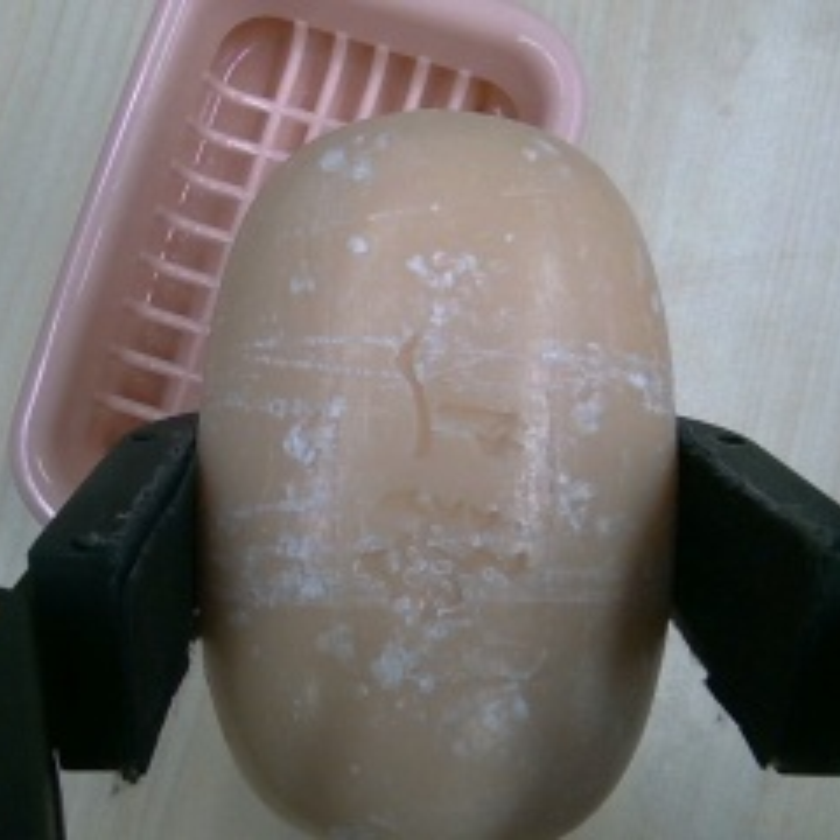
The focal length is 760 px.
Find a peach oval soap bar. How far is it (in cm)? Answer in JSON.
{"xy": [439, 411], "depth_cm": 7.3}
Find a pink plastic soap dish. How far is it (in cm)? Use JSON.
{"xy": [260, 71], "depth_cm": 16.2}
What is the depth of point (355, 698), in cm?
7.3
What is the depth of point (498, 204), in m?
0.077
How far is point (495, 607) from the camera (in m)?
0.072
